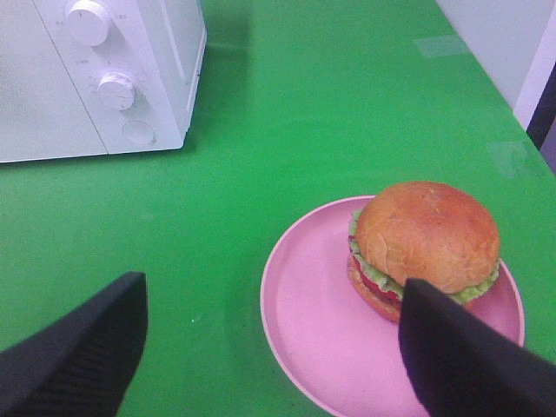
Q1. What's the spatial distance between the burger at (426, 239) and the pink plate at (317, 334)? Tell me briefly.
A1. Around 13.4 cm, point to point.

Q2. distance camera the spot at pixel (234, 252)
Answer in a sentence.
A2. It's about 44.4 cm away.

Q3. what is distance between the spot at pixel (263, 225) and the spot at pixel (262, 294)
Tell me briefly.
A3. Close to 12.7 cm.

